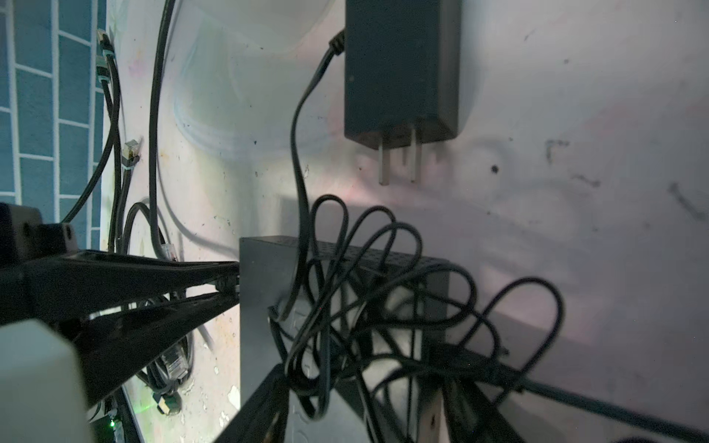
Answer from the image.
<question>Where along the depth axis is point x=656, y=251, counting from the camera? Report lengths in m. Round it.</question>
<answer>0.06 m</answer>
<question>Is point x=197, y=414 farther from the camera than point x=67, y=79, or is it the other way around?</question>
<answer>Point x=67, y=79</answer>
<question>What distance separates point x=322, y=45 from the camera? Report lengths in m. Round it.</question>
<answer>0.13 m</answer>
